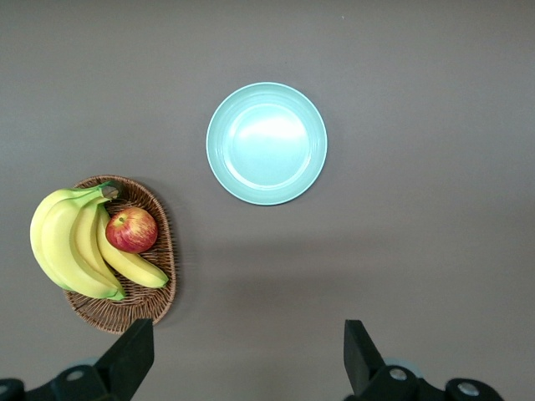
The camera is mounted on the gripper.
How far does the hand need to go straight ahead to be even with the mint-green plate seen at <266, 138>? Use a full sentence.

The mint-green plate seen at <266, 138> lies ahead of the gripper tips, along the gripper axis, by 39.1 cm.

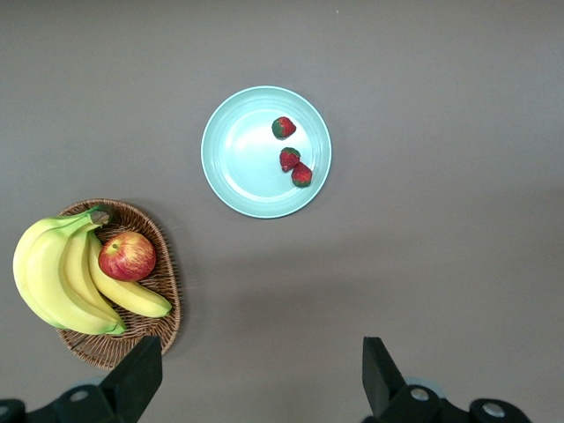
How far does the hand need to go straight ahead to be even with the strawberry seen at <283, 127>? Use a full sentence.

The strawberry seen at <283, 127> lies ahead of the gripper tips, along the gripper axis, by 36.2 cm.

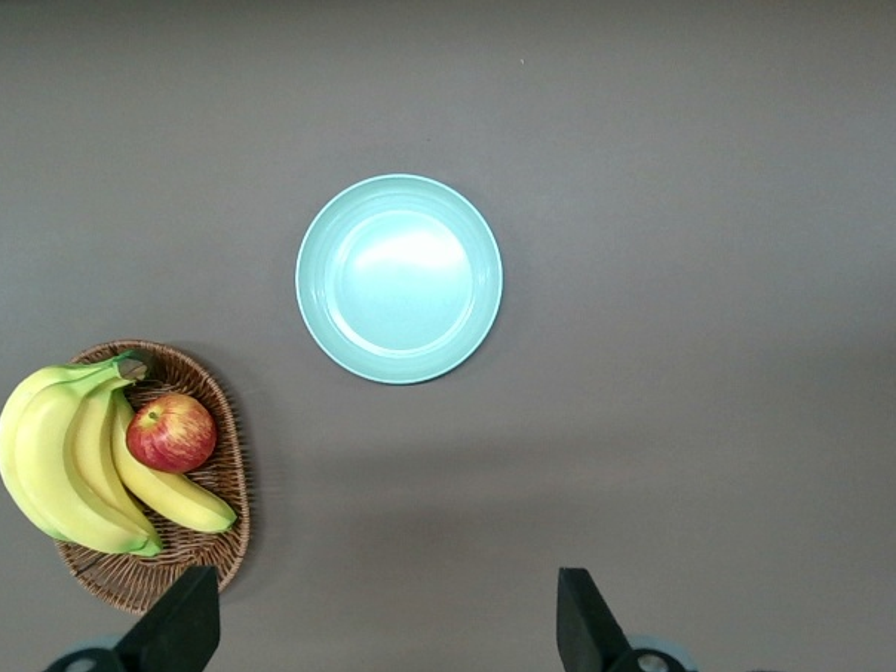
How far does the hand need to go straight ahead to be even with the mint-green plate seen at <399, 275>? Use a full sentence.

The mint-green plate seen at <399, 275> lies ahead of the gripper tips, along the gripper axis, by 41.0 cm.

